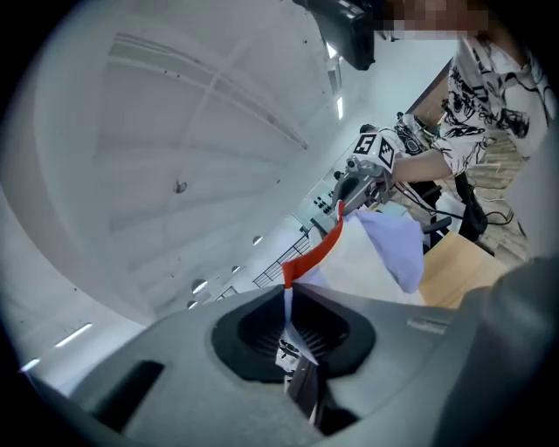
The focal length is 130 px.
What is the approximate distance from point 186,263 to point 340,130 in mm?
7444

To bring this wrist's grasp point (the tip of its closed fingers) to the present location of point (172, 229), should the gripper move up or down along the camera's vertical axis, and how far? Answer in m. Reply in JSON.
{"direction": "down", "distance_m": 0.157}

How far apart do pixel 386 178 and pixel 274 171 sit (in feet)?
16.35

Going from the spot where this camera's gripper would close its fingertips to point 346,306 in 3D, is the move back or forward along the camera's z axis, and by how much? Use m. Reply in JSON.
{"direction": "back", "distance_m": 0.045}

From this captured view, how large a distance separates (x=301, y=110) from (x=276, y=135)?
3.148 ft

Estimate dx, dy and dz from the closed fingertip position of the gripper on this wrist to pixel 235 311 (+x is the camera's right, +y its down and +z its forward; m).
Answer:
(-0.036, -0.001, -0.045)

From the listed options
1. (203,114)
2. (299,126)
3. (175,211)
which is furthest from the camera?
(299,126)

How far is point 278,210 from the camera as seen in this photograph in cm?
586.7

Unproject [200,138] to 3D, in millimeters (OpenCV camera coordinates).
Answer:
(-1422, -1400, 1805)

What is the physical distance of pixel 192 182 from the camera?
238.3 cm

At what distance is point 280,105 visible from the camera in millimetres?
2243

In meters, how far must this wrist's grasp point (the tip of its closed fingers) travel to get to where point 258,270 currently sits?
7.48

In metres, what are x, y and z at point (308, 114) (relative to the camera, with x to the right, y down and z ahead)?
(0.708, -3.078, 3.195)

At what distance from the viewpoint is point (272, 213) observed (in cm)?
597.6

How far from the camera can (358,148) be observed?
0.828 feet

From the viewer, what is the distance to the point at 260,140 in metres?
2.98

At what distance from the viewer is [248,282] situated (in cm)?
695.0

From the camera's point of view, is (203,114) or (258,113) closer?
(203,114)

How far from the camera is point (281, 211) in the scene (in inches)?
229.49

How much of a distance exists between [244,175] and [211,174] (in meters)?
1.16

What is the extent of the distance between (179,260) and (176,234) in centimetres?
132.2

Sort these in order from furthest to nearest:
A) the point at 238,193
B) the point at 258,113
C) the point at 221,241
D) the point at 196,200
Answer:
the point at 221,241
the point at 238,193
the point at 196,200
the point at 258,113

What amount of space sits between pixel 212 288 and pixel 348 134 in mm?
8743

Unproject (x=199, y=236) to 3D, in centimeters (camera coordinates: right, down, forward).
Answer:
(-275.8, 50.6, 386.0)

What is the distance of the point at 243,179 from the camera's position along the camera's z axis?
3.75 meters

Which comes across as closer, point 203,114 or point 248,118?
point 203,114

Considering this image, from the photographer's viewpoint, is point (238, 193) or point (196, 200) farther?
point (238, 193)
